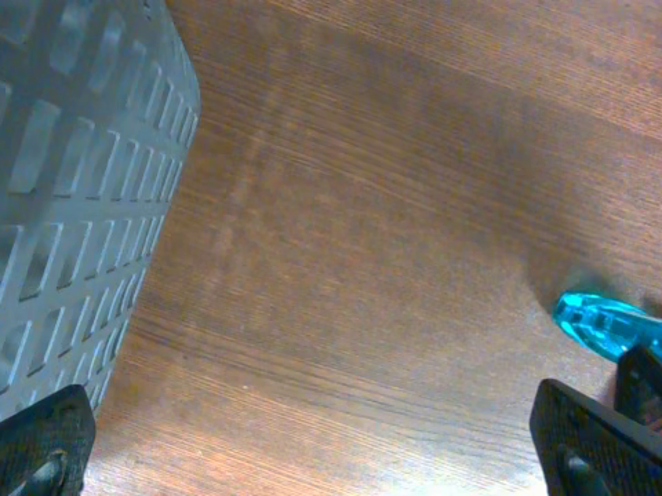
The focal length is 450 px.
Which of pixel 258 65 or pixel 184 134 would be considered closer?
pixel 184 134

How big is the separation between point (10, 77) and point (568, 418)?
14.2 cm

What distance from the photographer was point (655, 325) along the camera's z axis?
0.27m

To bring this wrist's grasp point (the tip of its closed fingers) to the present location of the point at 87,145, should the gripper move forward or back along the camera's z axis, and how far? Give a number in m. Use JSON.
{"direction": "forward", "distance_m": 0.063}

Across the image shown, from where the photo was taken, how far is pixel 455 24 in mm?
330

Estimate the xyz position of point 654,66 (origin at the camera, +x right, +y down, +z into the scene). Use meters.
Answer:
(0.238, -0.133, 0.334)

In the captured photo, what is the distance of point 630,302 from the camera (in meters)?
0.34

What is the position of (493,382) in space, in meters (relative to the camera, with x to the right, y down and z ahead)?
(0.124, 0.103, 0.345)

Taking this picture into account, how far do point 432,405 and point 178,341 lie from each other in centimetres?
20.1

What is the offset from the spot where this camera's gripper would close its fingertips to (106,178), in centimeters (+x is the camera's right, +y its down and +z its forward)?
(-9.1, -6.4, 9.2)

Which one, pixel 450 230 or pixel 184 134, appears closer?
pixel 184 134

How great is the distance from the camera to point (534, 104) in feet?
1.10

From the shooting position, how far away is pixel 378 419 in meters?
0.35

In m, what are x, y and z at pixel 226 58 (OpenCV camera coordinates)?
(-0.077, -0.141, 0.329)

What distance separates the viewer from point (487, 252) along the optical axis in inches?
13.38

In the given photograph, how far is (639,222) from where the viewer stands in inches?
13.40

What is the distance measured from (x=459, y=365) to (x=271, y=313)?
0.15m

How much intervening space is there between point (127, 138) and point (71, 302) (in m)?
0.08

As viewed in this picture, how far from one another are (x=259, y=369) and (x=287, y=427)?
0.05 meters

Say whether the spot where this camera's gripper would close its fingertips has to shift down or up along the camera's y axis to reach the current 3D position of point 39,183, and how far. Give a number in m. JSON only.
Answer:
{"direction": "up", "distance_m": 0.053}

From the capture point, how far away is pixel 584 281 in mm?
342

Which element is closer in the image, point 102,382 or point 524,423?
point 102,382

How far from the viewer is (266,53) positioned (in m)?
0.33

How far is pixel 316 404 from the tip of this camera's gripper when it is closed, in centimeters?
26.4

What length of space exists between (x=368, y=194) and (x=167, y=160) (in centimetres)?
14.4
